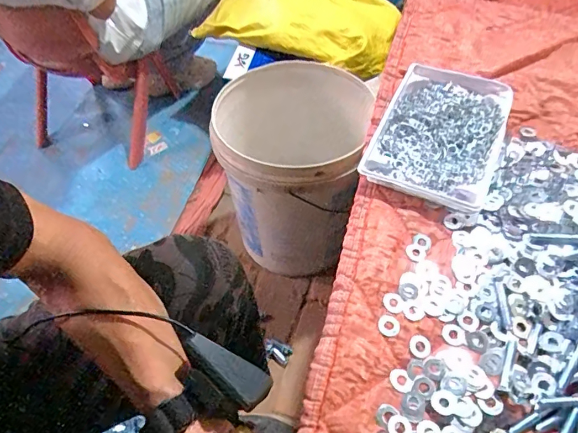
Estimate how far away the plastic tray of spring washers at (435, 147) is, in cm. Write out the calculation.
Endpoints: (458, 71), (415, 196)
Actual size ≈ 17.7 cm
Size in pixels = √((458 − 415)² + (196 − 71)²) = 132 px
Focal length ≈ 440 px
Distance from the camera = focal length × actual size / size in pixels = 440 × 17.7 / 132 = 59.0 cm
